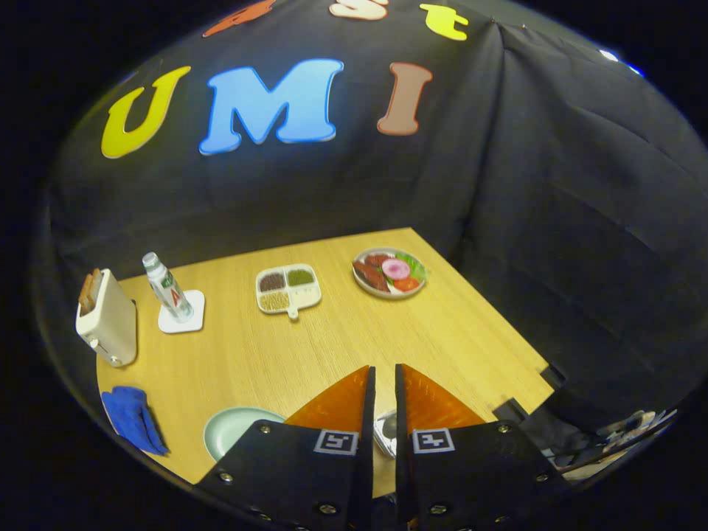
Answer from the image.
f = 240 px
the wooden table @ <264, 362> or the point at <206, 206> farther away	the point at <206, 206>
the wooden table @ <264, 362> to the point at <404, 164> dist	70.4 centimetres
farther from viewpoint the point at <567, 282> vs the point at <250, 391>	the point at <567, 282>
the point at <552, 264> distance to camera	59.6 centimetres
